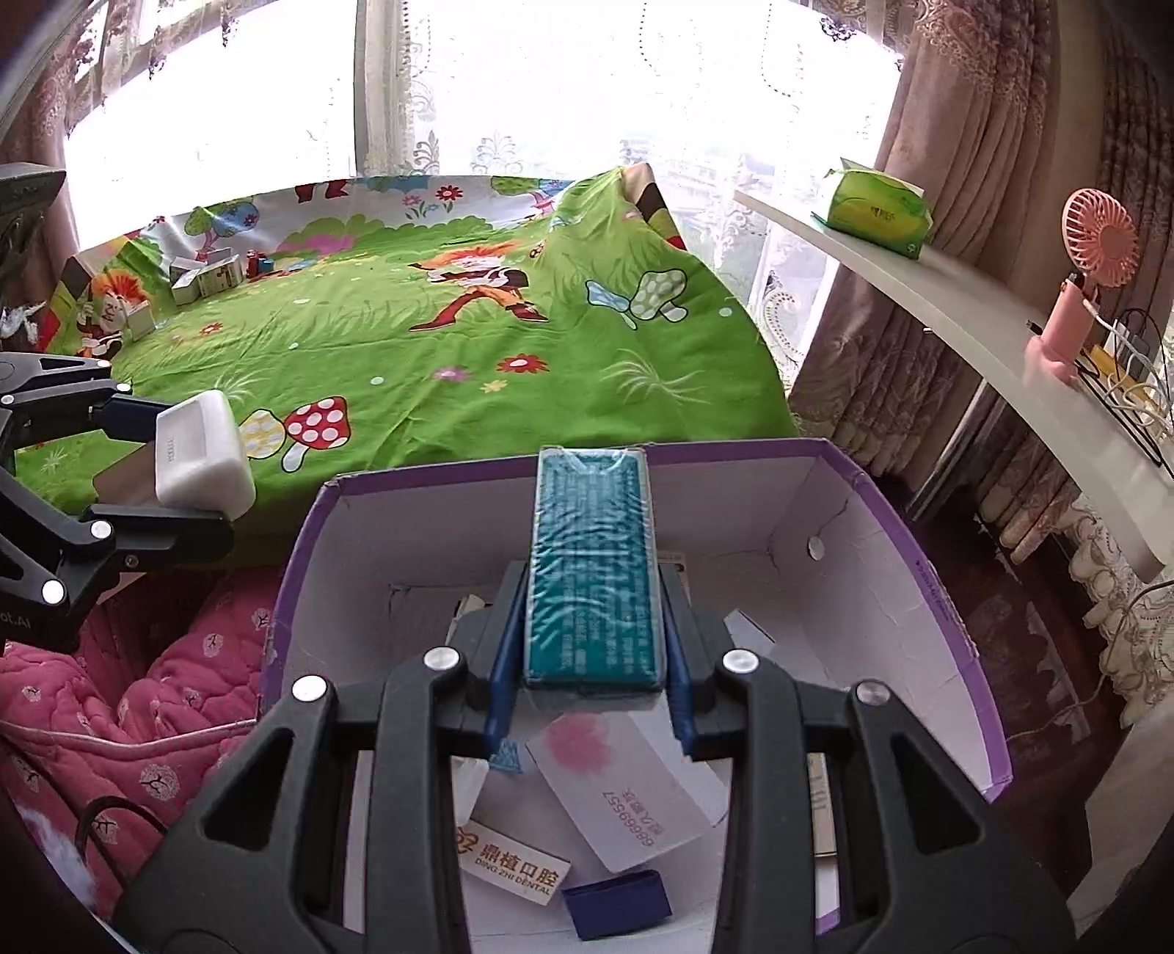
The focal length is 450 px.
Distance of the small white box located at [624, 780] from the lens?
6.5 in
